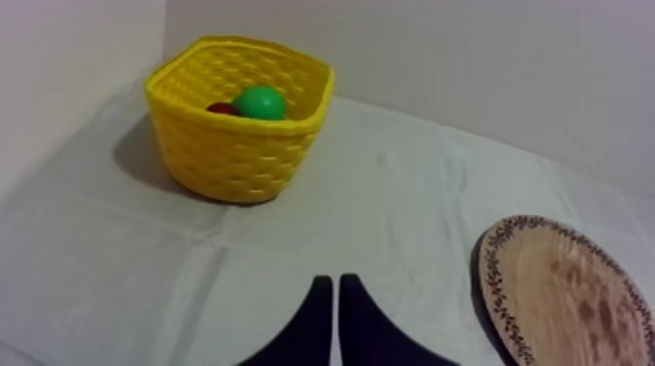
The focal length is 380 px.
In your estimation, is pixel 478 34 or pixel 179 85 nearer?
pixel 179 85

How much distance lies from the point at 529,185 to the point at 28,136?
724mm

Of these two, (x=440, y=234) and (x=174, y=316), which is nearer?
(x=174, y=316)

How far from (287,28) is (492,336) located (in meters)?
0.554

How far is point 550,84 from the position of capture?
23.00 inches

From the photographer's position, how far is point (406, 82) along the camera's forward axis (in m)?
0.631

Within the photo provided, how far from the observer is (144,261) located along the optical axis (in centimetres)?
31.1

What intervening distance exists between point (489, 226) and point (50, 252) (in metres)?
0.498

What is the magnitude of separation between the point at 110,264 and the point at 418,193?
14.30 inches

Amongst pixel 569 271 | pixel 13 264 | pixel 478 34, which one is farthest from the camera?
pixel 478 34

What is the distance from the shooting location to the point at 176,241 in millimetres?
336

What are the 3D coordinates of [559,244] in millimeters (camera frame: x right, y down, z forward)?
(318, 80, 439)

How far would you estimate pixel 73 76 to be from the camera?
414mm

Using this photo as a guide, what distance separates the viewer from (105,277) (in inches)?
11.20

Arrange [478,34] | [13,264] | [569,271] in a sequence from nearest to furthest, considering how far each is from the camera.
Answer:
[13,264], [569,271], [478,34]

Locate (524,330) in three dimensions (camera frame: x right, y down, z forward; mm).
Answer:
(194, 142, 314)

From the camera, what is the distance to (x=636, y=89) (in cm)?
54.5

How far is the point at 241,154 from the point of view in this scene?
33.3cm

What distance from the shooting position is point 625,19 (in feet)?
1.574

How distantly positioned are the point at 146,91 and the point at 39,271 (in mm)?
201

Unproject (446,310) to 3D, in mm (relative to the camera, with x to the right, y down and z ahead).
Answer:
(113, 117, 330)

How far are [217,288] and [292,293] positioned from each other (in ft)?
0.215

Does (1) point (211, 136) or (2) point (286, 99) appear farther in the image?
(2) point (286, 99)
